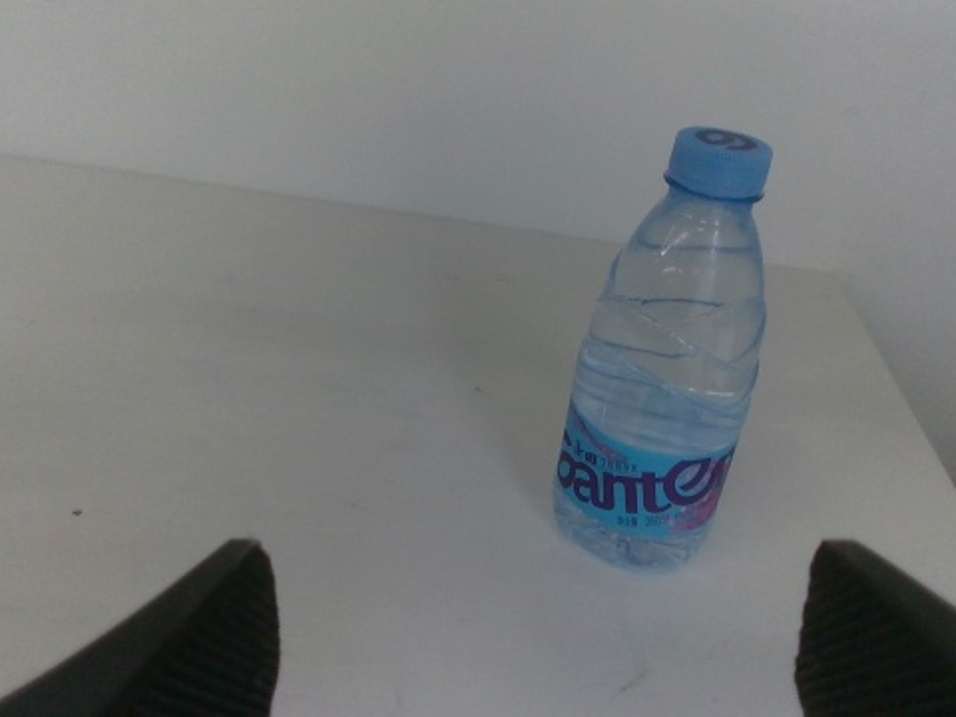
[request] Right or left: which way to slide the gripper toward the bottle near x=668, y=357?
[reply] right
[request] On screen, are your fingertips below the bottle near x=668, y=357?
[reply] yes
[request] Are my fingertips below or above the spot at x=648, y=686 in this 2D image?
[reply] above
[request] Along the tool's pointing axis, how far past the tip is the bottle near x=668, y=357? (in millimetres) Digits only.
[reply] 183
